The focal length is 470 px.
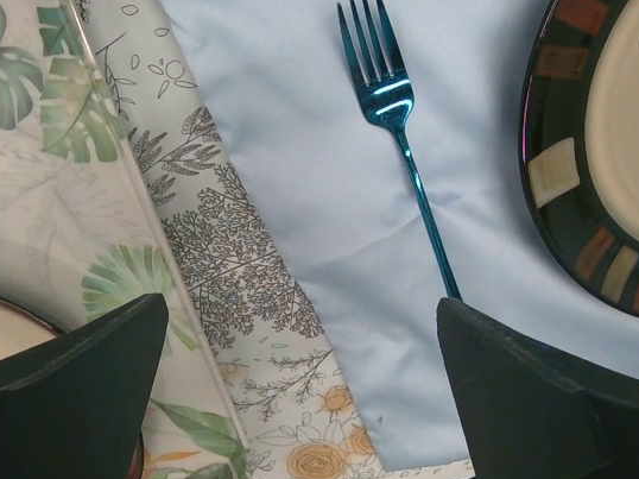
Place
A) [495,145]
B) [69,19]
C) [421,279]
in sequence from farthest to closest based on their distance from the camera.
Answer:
1. [421,279]
2. [495,145]
3. [69,19]

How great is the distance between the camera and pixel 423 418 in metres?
0.285

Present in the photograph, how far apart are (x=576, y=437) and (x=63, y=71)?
223mm

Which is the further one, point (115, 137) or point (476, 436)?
point (115, 137)

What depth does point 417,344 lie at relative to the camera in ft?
0.868

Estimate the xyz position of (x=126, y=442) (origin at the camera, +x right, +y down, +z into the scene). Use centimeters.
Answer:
(-4.9, 5.2, 11.6)

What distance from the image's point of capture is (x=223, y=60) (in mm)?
200

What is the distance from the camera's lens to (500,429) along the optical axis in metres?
0.103

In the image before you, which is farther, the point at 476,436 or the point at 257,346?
the point at 257,346

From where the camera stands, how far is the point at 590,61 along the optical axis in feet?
0.638

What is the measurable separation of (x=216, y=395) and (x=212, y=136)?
5.94 inches

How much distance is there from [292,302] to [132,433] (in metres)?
0.139

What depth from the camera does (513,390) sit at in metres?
0.096

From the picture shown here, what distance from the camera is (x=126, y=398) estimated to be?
4.58 inches

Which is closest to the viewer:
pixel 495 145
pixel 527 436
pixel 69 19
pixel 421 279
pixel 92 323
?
pixel 527 436

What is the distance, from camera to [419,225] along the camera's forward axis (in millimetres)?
235

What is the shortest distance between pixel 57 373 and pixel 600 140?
22.5 centimetres

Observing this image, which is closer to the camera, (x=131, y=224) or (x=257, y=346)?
(x=131, y=224)

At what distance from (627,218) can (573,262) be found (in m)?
0.034

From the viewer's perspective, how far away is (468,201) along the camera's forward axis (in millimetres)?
230

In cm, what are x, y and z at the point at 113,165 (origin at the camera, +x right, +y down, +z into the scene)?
(-9.7, -3.5, 21.6)

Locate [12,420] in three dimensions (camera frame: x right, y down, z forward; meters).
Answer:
(-0.048, 0.028, 0.070)

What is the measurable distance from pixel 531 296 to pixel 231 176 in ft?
0.563
